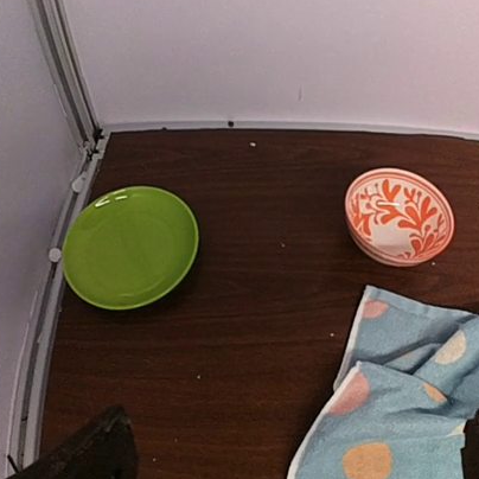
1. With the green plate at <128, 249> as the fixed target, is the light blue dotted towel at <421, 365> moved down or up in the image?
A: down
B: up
B
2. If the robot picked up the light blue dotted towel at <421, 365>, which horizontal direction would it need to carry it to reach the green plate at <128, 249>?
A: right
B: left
B
